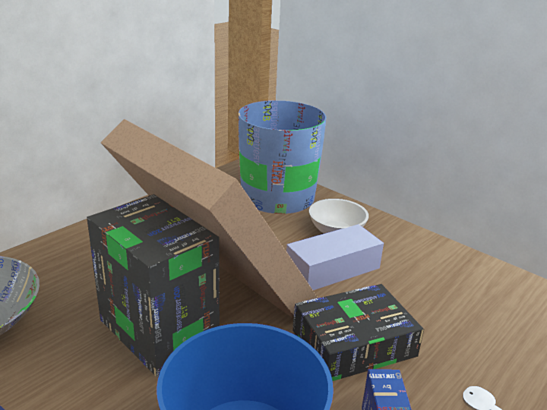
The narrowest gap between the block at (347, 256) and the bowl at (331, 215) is 0.8 centimeters.
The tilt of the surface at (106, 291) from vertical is 0 degrees.
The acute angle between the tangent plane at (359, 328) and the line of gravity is 90 degrees.
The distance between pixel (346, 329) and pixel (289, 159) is 28.9 centimeters.
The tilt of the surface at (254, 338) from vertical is 9 degrees.
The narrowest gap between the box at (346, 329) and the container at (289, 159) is 22.6 centimeters.
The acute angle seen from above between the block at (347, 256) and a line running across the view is 30 degrees.
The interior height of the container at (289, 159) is 12.3 centimeters.
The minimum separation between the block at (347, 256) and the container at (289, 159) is 11.3 centimeters.
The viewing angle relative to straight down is 61 degrees.
